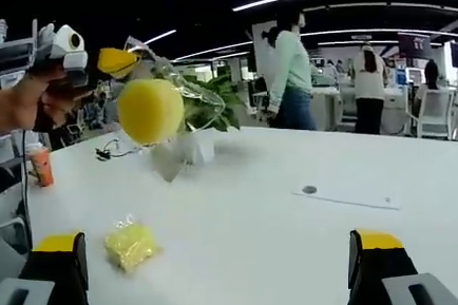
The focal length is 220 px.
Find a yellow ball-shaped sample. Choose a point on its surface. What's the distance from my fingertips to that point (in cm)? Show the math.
Where the fingertips would meet: pixel (236, 228), depth ≈ 12.8 cm
Yellow ball-shaped sample: pixel (149, 103), depth ≈ 22.0 cm
Forward = object depth - fingertip depth = 22.0 - 12.8 = 9.2 cm
Right of the fingertips ≈ -8.2 cm
Down from the fingertips ≈ -9.0 cm
Straight-line distance = sqrt(forward^2 + right^2 + down^2) = sqrt(9.2^2 + (-8.2)^2 + (-9.0)^2) = 15.3 cm
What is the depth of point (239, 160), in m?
0.828
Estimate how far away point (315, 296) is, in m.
0.238
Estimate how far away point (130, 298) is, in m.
0.265
